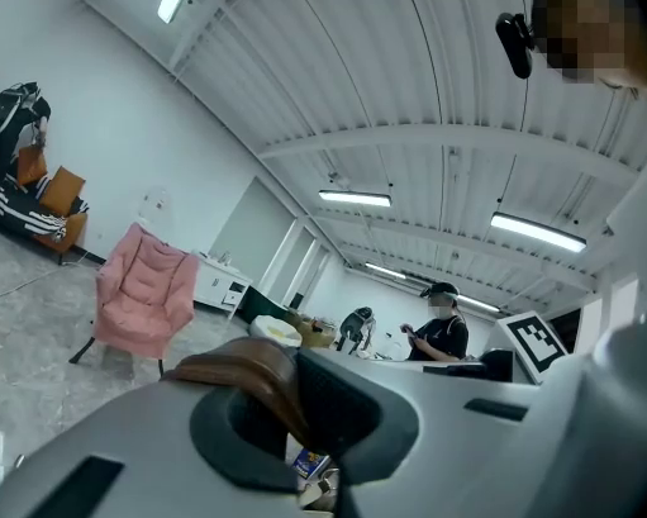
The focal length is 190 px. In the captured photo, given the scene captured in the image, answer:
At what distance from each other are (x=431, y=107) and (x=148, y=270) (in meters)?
2.67

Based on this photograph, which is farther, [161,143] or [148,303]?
[161,143]

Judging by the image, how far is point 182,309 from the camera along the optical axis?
36.76 inches

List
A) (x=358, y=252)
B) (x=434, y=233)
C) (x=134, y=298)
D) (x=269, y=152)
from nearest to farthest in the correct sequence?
1. (x=134, y=298)
2. (x=269, y=152)
3. (x=434, y=233)
4. (x=358, y=252)

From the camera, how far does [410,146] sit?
1.83 meters

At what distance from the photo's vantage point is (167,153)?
1.82 m

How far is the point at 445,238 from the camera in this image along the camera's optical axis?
114.44 inches

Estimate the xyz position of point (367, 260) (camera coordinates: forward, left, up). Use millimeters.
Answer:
(5192, -1202, -35)

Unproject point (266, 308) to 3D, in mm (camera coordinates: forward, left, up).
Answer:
(3306, 1021, -910)

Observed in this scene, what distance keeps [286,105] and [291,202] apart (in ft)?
7.19

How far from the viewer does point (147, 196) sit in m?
1.65

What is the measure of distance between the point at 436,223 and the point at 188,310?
3307mm

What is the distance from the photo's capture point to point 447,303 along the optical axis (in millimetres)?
1255

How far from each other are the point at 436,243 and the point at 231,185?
12.215ft

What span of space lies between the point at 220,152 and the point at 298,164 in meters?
1.27

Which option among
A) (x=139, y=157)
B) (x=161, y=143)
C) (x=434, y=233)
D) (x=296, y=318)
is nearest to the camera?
(x=139, y=157)

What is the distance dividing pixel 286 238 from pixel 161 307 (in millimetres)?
3343

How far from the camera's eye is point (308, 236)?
483.9 cm

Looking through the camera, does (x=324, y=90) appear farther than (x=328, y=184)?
No

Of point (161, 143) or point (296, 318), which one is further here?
point (296, 318)

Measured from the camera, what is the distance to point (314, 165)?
9.347 feet

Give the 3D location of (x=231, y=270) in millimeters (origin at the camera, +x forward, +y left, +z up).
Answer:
(2808, 1466, -187)

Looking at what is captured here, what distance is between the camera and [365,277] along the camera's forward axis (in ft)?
18.79
